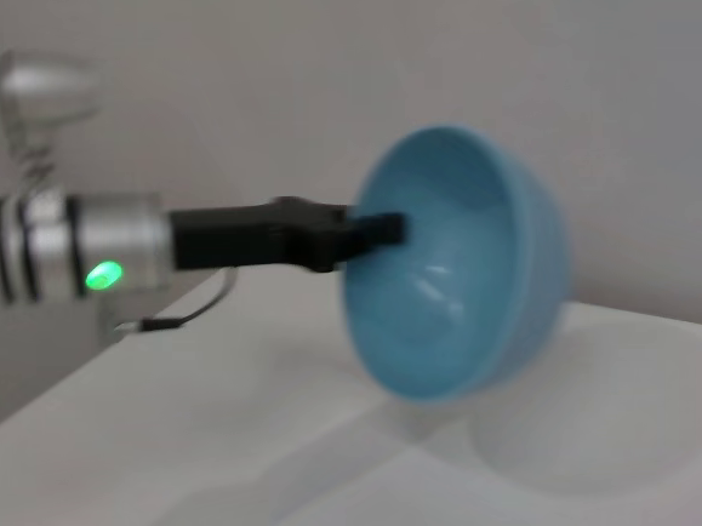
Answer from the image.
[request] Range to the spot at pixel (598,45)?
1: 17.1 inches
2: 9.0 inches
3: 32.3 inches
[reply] 1
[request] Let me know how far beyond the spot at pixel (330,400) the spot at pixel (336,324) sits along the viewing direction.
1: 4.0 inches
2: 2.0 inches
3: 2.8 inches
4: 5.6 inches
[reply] 1
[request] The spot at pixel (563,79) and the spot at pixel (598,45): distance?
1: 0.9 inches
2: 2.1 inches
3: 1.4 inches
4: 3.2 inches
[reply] 3
